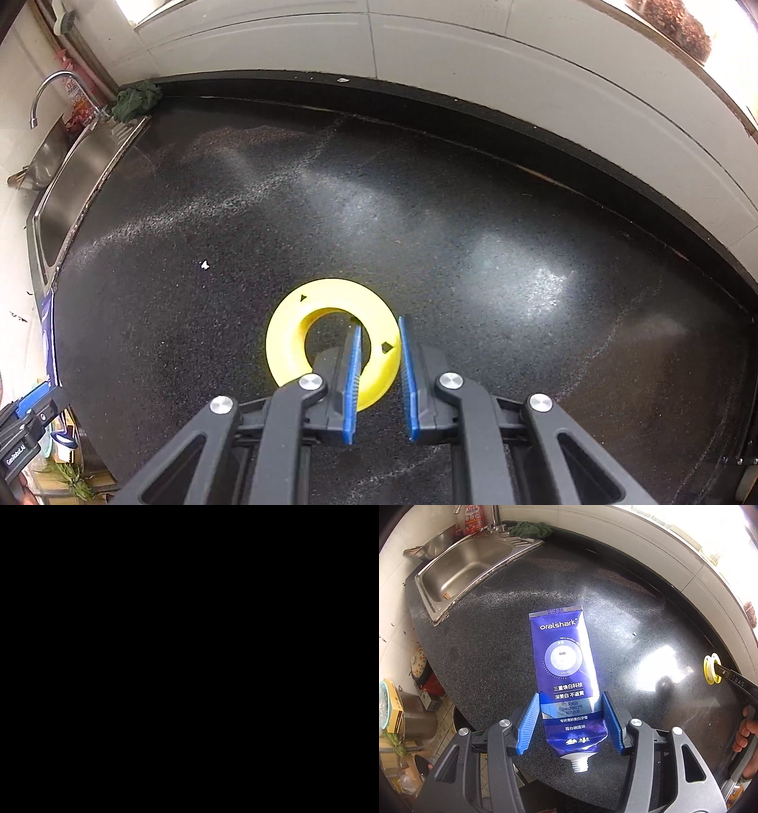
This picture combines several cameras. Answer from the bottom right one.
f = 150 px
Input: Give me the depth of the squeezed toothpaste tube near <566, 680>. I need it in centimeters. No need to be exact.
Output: 12 cm
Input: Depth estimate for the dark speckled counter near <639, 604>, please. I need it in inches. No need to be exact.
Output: 12 in
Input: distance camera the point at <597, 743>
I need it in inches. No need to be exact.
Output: 4 in
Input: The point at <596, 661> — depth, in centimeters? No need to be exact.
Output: 24 cm
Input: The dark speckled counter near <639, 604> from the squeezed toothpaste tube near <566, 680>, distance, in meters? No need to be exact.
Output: 0.29 m
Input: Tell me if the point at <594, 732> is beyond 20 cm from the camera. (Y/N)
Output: N
